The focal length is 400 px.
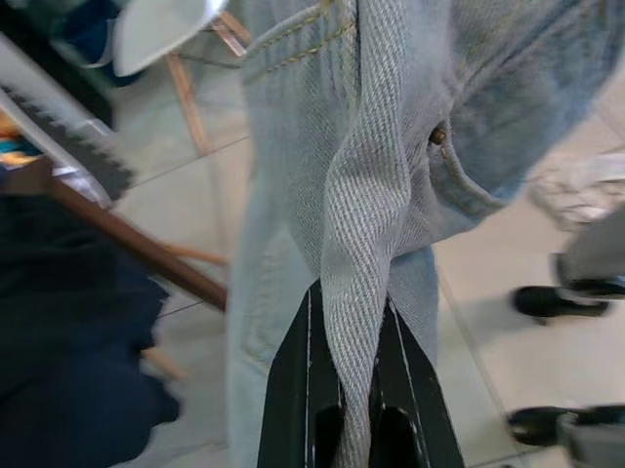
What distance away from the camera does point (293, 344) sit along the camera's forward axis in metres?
0.07

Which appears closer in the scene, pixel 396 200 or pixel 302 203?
pixel 396 200

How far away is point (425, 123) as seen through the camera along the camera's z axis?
3.65 inches

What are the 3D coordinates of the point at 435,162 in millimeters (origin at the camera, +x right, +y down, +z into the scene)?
(36, -21, 116)

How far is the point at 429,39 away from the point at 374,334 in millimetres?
61

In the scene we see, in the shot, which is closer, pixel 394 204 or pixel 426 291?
pixel 394 204

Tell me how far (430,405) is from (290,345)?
27 mm

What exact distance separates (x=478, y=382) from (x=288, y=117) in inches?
33.51

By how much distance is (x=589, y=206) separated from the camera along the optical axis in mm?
910

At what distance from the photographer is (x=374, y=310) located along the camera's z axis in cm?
7.2

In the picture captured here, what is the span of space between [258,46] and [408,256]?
74 mm

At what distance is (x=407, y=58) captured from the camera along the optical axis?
7.6 cm

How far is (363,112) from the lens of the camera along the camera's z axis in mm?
73

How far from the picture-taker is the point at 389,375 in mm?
69

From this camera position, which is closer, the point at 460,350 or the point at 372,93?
the point at 372,93

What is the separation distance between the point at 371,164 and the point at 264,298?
93 mm

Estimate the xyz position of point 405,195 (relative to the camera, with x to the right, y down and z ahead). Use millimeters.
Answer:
(18, -7, 76)

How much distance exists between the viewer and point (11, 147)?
69.4 centimetres

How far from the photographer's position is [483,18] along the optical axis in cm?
9.8

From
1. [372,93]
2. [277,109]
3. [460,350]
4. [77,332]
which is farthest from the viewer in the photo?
[460,350]

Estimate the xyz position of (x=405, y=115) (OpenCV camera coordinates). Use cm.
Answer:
(2.0, -2.5, 8.4)

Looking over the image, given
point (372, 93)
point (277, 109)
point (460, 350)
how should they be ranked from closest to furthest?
point (372, 93) → point (277, 109) → point (460, 350)

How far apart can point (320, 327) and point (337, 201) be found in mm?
25
